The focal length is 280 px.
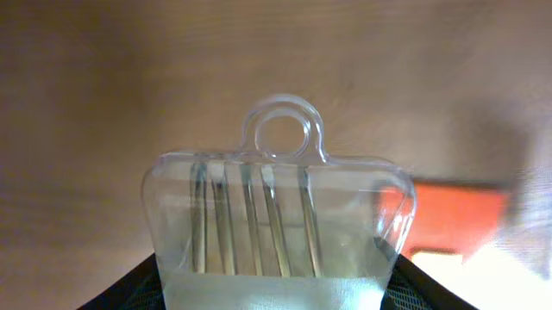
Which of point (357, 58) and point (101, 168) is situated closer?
point (357, 58)

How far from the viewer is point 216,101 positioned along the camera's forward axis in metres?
0.220

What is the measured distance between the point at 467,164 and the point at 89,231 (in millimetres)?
329

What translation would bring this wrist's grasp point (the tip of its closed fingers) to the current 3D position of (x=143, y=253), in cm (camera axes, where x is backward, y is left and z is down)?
(-16.2, 12.2, 5.7)

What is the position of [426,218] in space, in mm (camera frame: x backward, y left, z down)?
(-220, -118, 50)

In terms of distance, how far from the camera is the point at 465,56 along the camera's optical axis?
0.194 metres

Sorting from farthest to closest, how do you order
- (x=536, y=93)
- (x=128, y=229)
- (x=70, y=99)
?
(x=128, y=229)
(x=70, y=99)
(x=536, y=93)

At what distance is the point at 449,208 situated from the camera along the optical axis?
21.8cm

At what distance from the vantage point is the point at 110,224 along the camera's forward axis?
0.834 feet

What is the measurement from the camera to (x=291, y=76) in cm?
21.0

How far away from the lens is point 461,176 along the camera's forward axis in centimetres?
21.2

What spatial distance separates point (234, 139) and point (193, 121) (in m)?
0.036

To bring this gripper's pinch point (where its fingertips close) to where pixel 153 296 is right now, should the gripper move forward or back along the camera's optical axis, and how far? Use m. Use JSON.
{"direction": "back", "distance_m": 0.026}

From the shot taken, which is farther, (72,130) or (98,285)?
(98,285)

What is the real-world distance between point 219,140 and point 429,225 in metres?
0.181

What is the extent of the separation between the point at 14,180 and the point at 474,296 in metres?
0.420

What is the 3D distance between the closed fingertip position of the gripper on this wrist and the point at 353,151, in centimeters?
14.1

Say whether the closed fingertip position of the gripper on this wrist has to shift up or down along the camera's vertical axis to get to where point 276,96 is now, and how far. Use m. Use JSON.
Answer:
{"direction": "up", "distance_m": 0.079}

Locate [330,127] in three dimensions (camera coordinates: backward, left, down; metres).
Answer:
(-0.215, -0.041, -0.022)

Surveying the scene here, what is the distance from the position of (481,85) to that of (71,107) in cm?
32.2

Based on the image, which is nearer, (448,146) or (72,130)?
(448,146)

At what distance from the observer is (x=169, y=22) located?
0.211 m

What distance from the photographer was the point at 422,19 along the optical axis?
19.2cm

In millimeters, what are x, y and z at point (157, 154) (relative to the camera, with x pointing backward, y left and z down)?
(-235, 101, -1)

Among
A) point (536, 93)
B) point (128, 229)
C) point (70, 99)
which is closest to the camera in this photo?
point (536, 93)

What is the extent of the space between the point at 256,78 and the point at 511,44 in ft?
0.585

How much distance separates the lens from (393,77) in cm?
20.2
